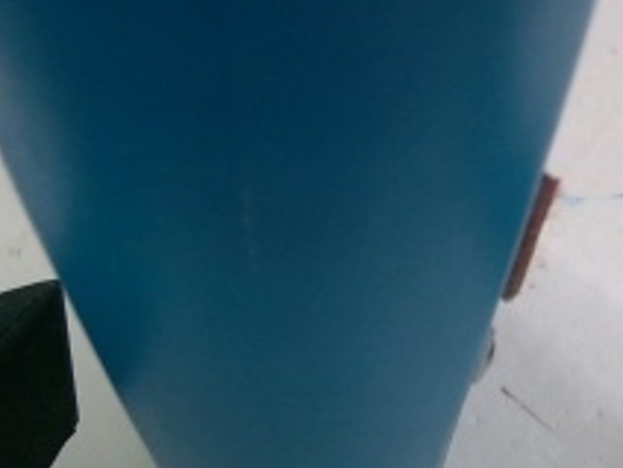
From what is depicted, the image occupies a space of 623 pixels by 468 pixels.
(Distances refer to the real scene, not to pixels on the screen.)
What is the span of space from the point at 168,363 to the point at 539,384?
118 mm

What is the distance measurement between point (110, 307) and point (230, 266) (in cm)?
1.9

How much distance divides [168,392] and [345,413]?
0.073ft

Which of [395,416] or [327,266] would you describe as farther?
[395,416]

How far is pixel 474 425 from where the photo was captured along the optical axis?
15.6 centimetres

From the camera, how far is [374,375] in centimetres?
7.4

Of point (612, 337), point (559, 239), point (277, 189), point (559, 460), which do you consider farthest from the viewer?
point (559, 239)

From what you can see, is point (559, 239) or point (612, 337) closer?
point (612, 337)

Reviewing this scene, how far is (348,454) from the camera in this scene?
85 mm

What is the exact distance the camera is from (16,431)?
0.076 meters

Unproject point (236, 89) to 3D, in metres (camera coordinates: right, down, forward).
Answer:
(-0.006, -0.011, 0.048)

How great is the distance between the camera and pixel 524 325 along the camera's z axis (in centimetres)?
17.3

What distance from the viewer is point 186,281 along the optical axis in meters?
0.063

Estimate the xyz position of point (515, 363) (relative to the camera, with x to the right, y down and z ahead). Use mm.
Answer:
(54, 34, 166)

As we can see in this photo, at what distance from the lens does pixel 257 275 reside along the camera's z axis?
0.061 metres

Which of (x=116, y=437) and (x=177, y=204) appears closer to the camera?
(x=177, y=204)

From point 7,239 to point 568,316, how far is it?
0.168m

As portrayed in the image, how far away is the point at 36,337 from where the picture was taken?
0.082m

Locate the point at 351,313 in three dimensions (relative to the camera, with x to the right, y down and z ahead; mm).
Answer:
(4, 8, 65)

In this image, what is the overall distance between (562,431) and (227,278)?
0.408 ft

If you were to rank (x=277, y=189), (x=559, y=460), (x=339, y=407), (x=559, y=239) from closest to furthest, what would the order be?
(x=277, y=189) → (x=339, y=407) → (x=559, y=460) → (x=559, y=239)

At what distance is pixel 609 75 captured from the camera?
23.8 centimetres

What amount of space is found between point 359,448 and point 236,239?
4.1 centimetres
